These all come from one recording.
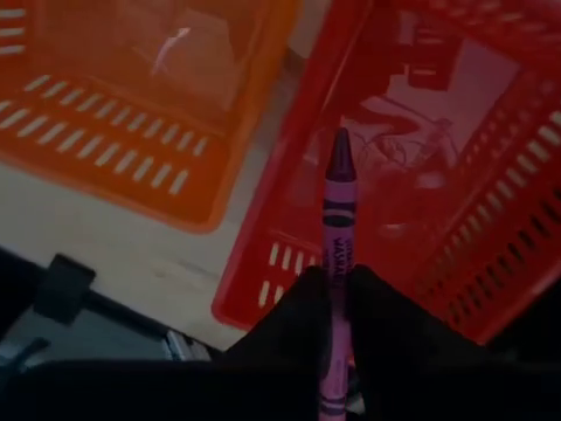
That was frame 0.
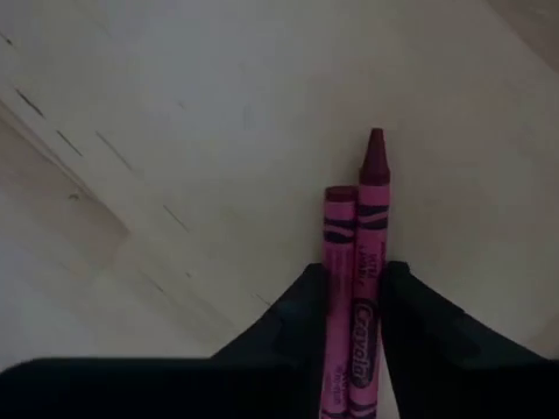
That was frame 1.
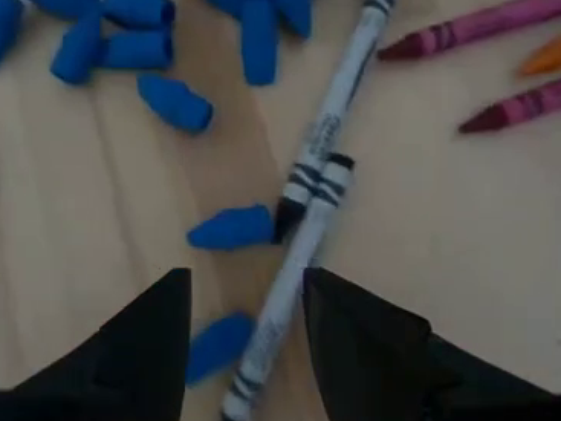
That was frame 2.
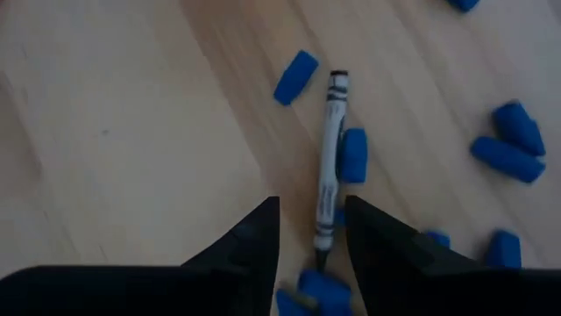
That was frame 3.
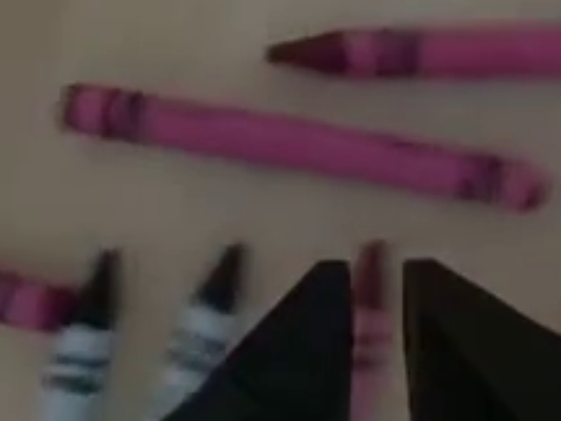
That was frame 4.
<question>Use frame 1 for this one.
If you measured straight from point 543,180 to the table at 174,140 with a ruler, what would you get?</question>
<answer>approx 0.094 m</answer>
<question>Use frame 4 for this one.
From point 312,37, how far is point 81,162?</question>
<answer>Somewhere around 0.045 m.</answer>
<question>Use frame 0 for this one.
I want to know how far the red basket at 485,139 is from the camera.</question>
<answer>Around 0.164 m.</answer>
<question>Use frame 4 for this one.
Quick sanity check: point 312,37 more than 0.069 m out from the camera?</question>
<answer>Yes</answer>
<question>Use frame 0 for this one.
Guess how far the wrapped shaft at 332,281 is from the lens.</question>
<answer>It's about 0.097 m away.</answer>
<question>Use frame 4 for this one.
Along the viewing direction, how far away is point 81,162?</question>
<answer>Looks like 0.147 m.</answer>
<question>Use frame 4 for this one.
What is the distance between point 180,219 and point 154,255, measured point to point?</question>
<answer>About 0.008 m apart.</answer>
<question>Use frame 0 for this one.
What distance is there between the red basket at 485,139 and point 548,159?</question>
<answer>My estimate is 0.026 m.</answer>
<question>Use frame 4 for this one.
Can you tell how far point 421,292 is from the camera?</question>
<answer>Roughly 0.096 m.</answer>
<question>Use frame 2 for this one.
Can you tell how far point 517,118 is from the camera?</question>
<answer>Looks like 0.160 m.</answer>
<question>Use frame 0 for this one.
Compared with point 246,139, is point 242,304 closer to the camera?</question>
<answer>No</answer>
